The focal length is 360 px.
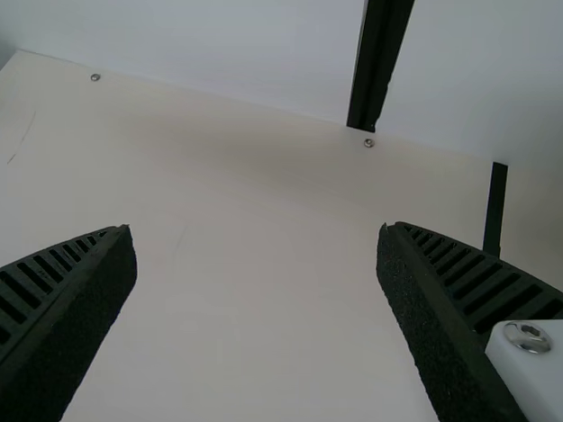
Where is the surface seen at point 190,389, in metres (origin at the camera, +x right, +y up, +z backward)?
(-0.096, -0.188, -0.371)

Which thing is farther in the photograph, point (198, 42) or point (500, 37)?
point (198, 42)

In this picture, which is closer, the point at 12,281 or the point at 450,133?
the point at 12,281

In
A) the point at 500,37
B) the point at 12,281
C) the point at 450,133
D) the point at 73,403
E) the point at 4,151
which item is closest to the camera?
the point at 12,281

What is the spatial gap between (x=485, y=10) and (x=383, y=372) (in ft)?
1.153

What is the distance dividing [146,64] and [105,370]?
412 millimetres

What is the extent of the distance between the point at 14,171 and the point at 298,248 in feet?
1.363

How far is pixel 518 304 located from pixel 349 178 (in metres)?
0.391

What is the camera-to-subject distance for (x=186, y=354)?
0.385 meters

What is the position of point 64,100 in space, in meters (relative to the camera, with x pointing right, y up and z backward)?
(-0.335, 0.171, -0.541)

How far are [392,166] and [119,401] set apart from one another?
420 millimetres

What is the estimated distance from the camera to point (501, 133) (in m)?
0.410

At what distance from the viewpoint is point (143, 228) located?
44.7 cm

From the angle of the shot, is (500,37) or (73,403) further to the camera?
(73,403)

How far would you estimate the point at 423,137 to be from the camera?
0.459m

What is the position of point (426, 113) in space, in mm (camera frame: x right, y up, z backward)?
(174, 117, -422)

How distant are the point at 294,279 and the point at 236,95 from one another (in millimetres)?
278

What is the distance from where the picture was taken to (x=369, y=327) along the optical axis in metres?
0.385

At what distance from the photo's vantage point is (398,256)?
98mm

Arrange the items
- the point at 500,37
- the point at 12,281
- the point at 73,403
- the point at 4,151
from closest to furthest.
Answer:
the point at 12,281, the point at 500,37, the point at 73,403, the point at 4,151

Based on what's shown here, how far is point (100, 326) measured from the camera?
3.52 inches

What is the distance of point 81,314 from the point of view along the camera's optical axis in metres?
0.081

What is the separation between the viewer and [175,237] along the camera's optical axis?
0.439 meters
